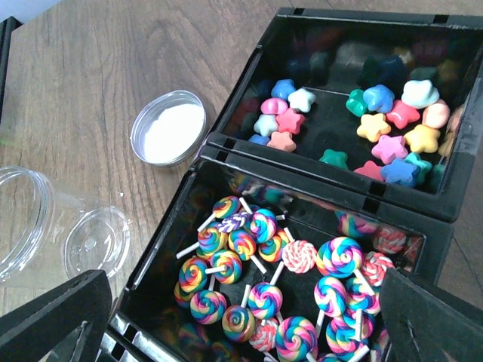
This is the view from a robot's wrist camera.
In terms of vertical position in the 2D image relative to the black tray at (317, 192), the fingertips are further down.
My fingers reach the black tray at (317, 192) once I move 38 millimeters right, 1 millimeter up and 66 millimeters forward.
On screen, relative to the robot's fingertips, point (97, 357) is lower.
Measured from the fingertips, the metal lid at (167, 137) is 242 millimeters away.
